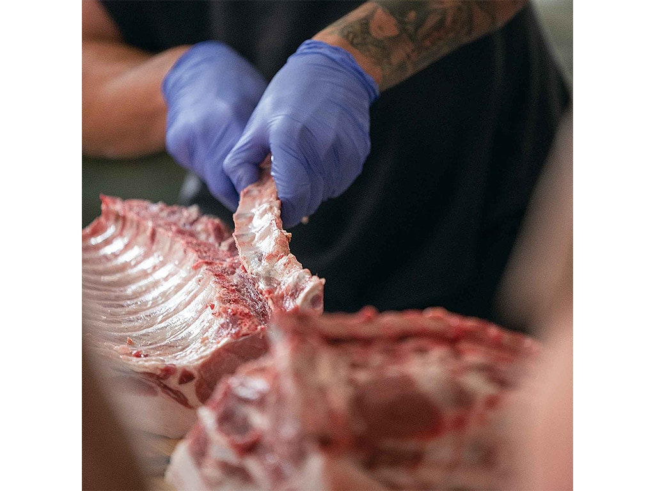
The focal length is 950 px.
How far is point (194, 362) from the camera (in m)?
0.63
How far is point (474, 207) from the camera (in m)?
0.94
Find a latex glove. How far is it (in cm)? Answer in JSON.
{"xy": [308, 130], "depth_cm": 78.0}
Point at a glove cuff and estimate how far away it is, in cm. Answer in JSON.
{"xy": [342, 61], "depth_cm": 81.2}
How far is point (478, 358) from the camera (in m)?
0.49
